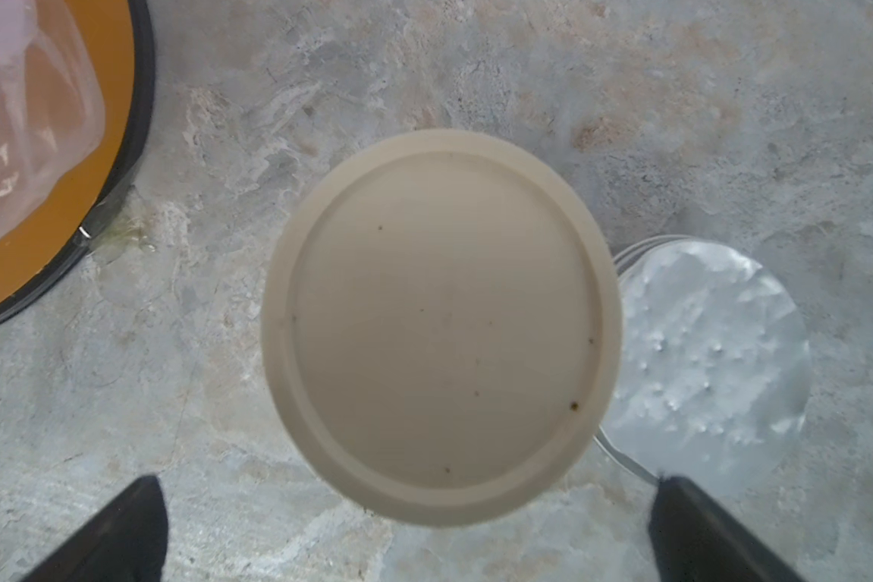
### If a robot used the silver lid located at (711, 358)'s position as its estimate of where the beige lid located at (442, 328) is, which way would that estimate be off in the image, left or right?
right

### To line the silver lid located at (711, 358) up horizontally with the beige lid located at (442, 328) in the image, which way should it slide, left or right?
left

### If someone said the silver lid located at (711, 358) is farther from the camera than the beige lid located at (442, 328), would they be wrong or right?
right

